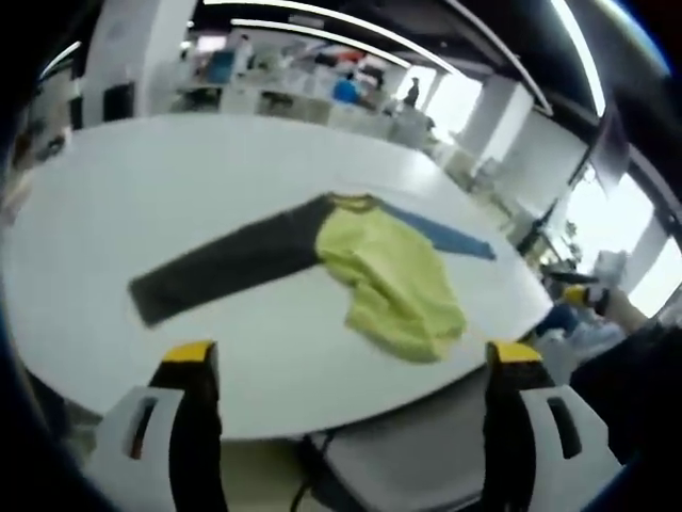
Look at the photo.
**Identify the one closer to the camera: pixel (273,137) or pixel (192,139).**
pixel (192,139)

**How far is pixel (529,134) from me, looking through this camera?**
3.234 m

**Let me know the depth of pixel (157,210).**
0.324 m

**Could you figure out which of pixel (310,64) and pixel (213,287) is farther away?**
pixel (310,64)

